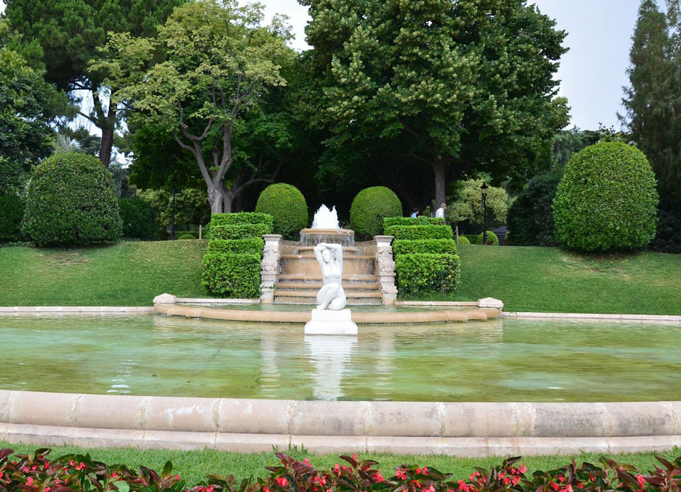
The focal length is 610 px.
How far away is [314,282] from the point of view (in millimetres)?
19203

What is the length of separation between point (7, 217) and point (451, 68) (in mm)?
19206

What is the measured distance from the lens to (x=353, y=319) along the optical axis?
13070 millimetres

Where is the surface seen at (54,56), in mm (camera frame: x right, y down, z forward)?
(-16951, -11187, 36375)

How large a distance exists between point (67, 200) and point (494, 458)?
2114 cm

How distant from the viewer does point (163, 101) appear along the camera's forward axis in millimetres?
29156

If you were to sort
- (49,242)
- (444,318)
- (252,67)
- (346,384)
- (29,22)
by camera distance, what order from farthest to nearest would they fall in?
(29,22), (252,67), (49,242), (444,318), (346,384)

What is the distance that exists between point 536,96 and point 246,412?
89.6 ft

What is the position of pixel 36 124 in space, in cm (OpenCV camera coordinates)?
(-1515, -606, 3061)

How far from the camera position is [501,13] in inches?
1113

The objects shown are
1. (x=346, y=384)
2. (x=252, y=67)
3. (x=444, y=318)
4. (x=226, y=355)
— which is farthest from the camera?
(x=252, y=67)

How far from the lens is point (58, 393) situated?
517 centimetres

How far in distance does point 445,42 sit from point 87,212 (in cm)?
1583

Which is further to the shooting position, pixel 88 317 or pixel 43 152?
pixel 43 152

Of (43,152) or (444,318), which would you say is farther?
(43,152)

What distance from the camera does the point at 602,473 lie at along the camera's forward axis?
142 inches

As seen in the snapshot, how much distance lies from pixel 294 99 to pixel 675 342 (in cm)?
2424

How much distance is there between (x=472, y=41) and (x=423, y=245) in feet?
43.6

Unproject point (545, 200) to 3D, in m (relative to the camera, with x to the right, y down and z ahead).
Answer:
(10.11, -2.24, 30.34)

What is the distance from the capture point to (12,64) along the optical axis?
1149 inches

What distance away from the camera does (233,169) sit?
35844mm

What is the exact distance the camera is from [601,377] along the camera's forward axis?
7234 mm
